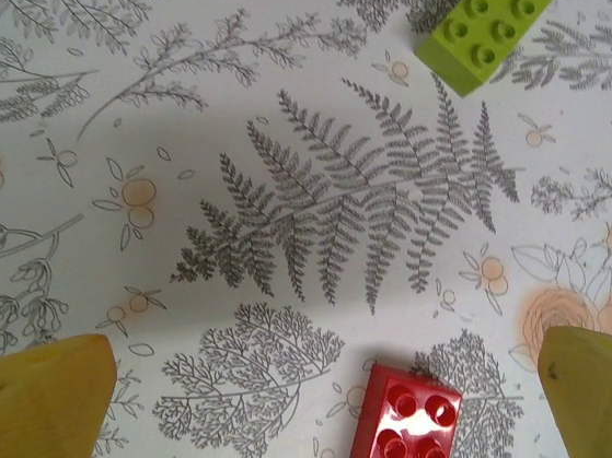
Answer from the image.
Aligning the fingers with the green brick at (488, 20), as seen in the wrist camera, takes a vertical move of 60 mm up.
Looking down the gripper's axis, the fingertips are behind the green brick at (488, 20) by 131 mm.
Pointing the fingers straight at the red brick at (404, 414) calls for a shift of 30 mm right and 68 mm down.
The photo places the red brick at (404, 414) at a depth of 156 mm.
